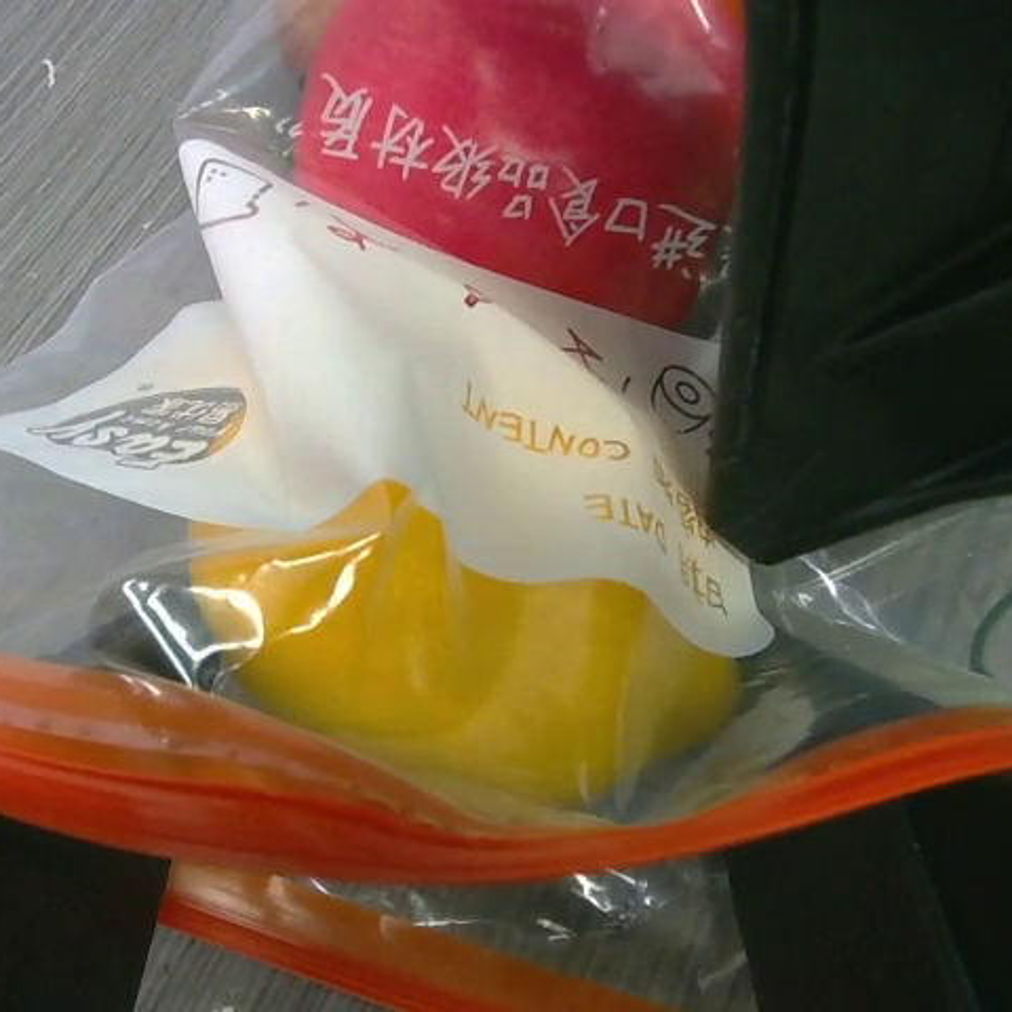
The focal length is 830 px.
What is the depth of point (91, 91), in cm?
23.1
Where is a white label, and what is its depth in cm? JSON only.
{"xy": [538, 416], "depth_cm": 9.6}
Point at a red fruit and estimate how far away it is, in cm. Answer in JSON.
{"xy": [549, 142], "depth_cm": 11.1}
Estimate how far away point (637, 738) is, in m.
0.086
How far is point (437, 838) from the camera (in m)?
0.074
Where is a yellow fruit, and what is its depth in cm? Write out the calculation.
Location: (534, 690)
Edges: (398, 766), (482, 575)
Size in pixels = √((482 − 398)² + (766 − 575)²) = 209 px
Actual size ≈ 2.1 cm
Depth = focal length × actual size ÷ size in pixels = 830 × 2.1 ÷ 209 = 8.3 cm
